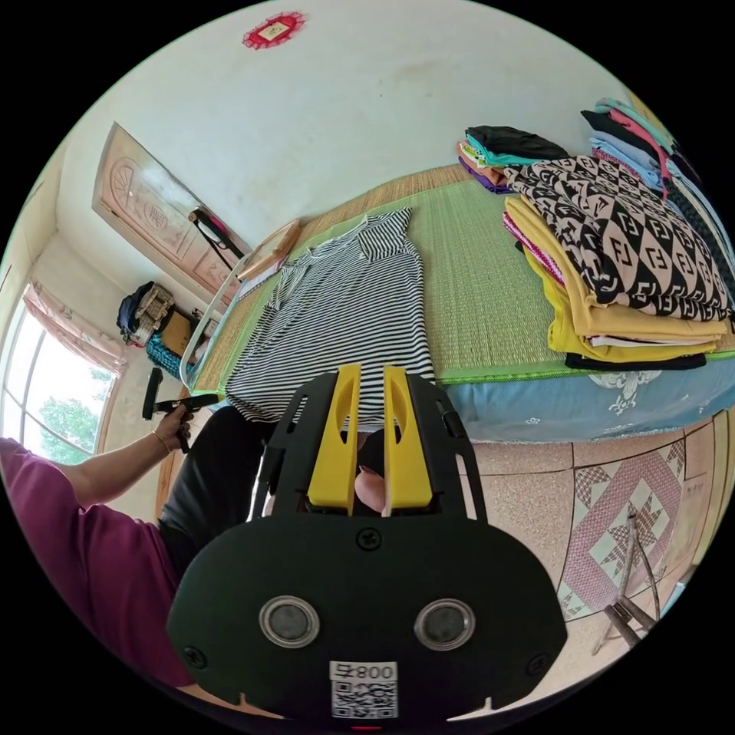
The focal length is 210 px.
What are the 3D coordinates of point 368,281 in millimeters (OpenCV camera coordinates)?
(3, -217, 522)

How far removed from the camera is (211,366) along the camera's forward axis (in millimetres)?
840

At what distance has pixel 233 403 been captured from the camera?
1.966 feet

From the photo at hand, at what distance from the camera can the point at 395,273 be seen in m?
0.487

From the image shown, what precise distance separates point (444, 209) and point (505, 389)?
58.6 centimetres

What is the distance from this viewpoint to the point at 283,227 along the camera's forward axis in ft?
3.671

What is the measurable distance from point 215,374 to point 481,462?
3.660 ft

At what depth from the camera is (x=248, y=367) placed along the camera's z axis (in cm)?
60.9

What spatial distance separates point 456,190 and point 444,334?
62.2 centimetres

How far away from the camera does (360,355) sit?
40.4 cm

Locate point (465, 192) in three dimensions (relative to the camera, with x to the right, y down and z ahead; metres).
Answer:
(0.322, -0.587, 0.533)

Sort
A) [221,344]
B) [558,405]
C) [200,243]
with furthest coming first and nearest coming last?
[200,243] > [221,344] > [558,405]

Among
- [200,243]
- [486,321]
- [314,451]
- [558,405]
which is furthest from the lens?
[200,243]

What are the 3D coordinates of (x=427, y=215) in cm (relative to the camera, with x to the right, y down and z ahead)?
(18.5, -47.3, 55.6)

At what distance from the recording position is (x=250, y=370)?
0.597m

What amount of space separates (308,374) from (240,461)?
1.026 feet

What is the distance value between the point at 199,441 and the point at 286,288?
615 mm

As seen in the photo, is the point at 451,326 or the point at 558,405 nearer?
the point at 558,405

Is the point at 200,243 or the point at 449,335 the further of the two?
the point at 200,243

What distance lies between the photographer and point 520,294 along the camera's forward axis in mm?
303

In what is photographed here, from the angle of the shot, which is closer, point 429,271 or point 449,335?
point 449,335

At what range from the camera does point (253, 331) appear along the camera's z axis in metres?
0.719

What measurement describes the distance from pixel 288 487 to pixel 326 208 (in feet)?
4.489
